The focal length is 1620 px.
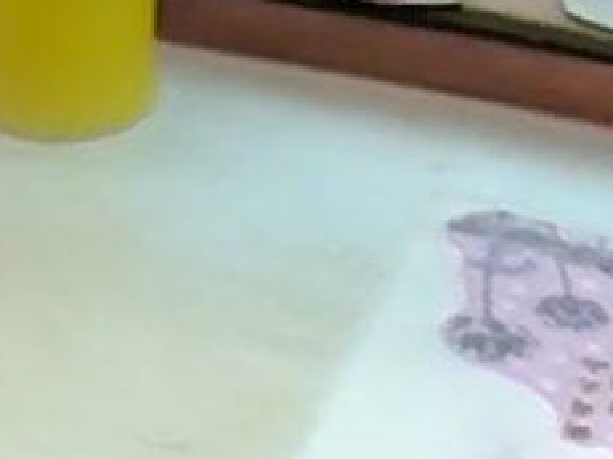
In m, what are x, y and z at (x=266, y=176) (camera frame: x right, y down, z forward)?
(-0.015, -0.019, 0.589)

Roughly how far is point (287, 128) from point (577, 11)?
0.466 feet

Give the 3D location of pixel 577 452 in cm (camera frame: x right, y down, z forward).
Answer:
(7.7, 6.4, 47.8)

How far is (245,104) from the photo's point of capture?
0.63 meters

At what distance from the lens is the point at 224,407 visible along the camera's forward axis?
0.48 meters

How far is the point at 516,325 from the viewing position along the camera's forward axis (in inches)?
20.63

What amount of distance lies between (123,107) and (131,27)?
0.108 feet

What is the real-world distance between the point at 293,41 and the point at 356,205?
0.366 feet

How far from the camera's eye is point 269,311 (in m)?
0.53

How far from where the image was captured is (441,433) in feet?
1.57

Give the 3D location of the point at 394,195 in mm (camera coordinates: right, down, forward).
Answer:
(31, -12, 579)

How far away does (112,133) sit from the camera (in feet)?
1.99

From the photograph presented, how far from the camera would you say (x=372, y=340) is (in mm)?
513

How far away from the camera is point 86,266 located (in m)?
0.54

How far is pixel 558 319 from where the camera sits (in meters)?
0.53

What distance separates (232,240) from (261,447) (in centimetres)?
11.0

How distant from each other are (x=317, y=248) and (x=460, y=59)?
13.0 cm

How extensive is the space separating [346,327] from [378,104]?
0.434 ft
